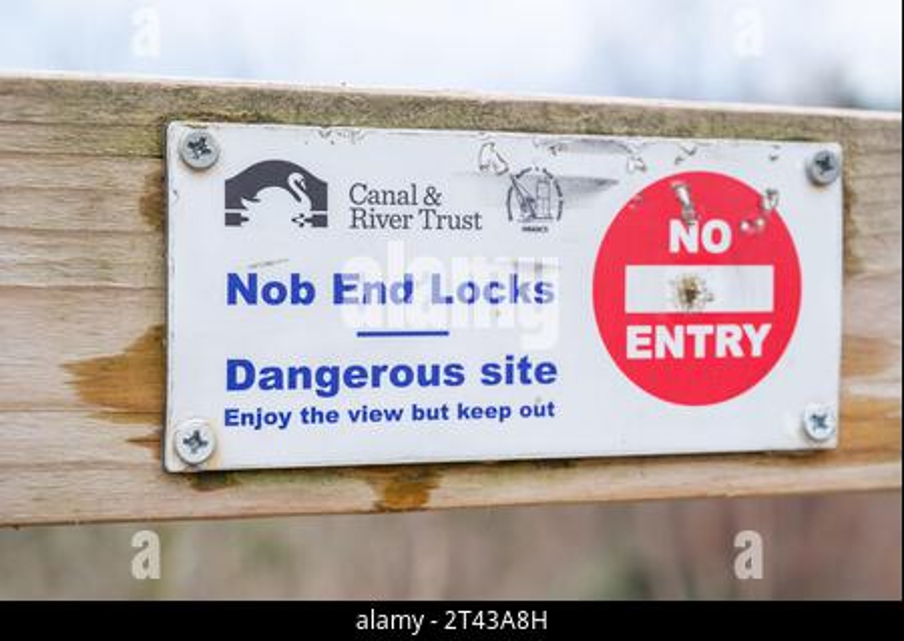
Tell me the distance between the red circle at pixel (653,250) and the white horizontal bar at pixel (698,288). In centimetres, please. The distance is about 2.7 centimetres.
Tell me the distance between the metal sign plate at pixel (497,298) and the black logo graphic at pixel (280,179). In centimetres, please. The distance is about 10.4 centimetres.
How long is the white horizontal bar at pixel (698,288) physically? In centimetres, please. My estimate is 6.5 centimetres.
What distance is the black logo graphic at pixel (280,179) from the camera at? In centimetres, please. 71.3 centimetres from the camera.
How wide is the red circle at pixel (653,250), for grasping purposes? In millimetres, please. 102 millimetres wide.
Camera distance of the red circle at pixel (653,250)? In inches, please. I'd estimate 29.8 inches.
